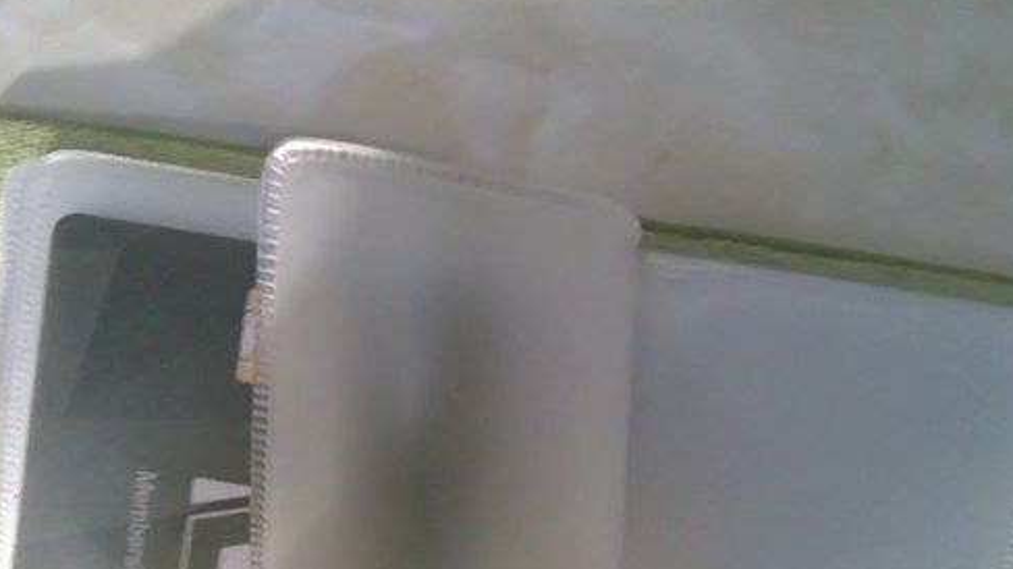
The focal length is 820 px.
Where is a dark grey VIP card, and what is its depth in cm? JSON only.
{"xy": [131, 549], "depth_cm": 9.7}
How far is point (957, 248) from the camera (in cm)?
11.2
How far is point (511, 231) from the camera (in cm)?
9.3
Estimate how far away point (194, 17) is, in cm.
10.1
